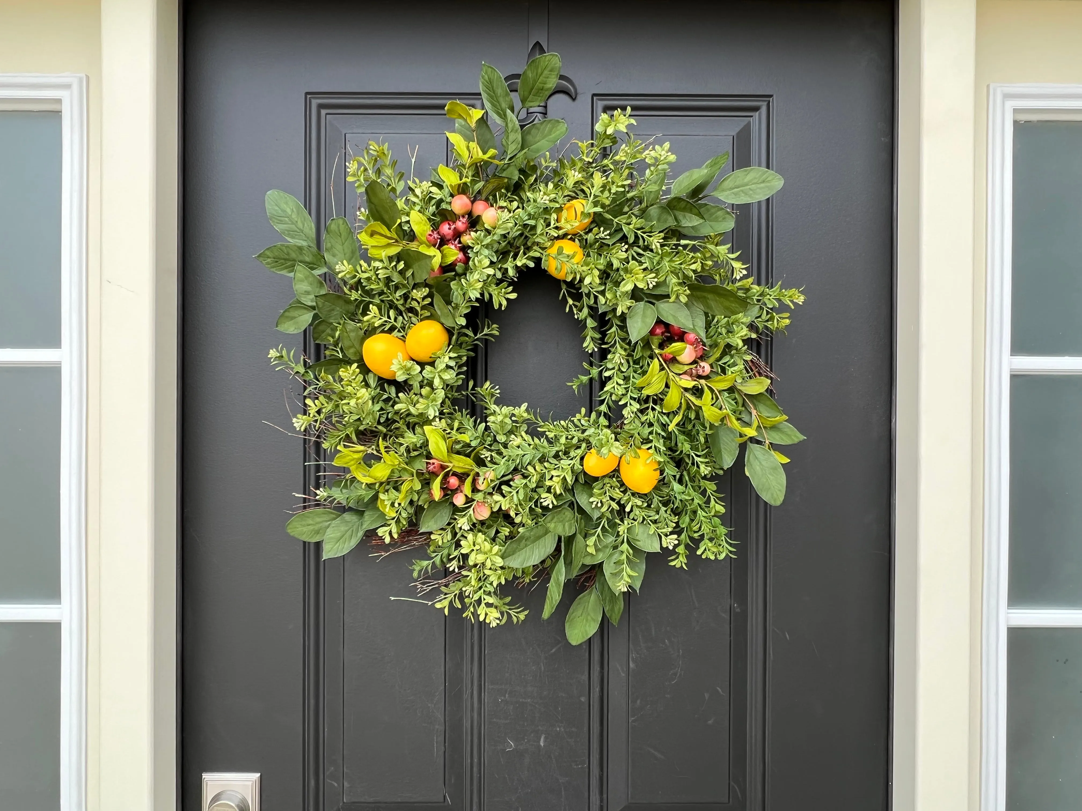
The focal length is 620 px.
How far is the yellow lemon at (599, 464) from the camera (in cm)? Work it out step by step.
Opposite edges: (582, 461), (619, 461)
Real size ≈ 5.0 cm
Apparent size = 619 - 582 = 37 px
Depth = focal length × real size / apparent size = 620 × 5.0 / 37 = 83.8 cm
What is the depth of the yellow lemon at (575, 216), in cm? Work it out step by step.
Opposite edges: (575, 199), (575, 234)
Real size ≈ 4.8 cm
Apparent size = 234 - 199 = 35 px
Depth = focal length × real size / apparent size = 620 × 4.8 / 35 = 85.0 cm
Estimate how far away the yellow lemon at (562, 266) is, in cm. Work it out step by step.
Opposite edges: (576, 242), (550, 274)
Real size ≈ 5.7 cm
Apparent size = √((576 - 550)² + (274 - 242)²) = 41 px
Depth = focal length × real size / apparent size = 620 × 5.7 / 41 = 86.2 cm
